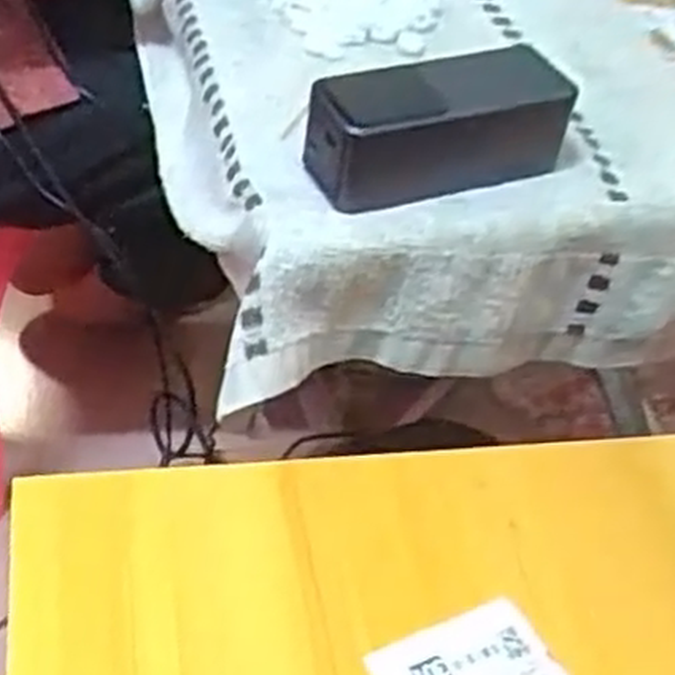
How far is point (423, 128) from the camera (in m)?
0.49
